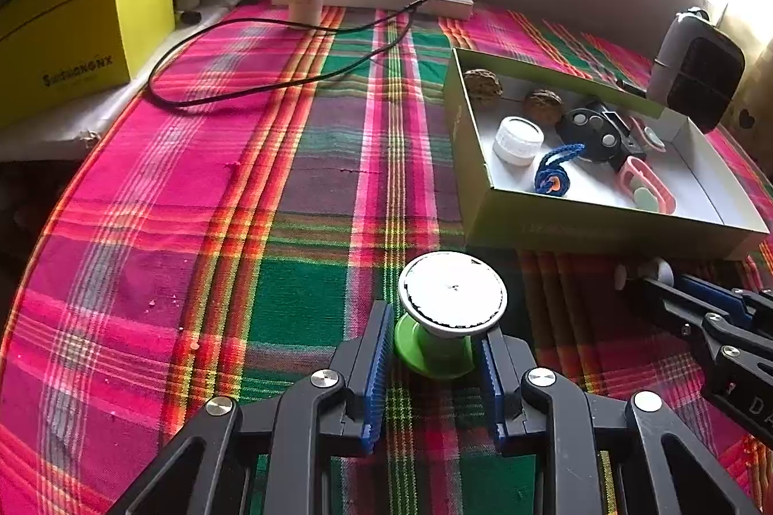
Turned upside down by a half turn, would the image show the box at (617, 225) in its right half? No.
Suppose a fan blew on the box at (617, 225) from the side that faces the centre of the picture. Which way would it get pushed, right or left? Right.
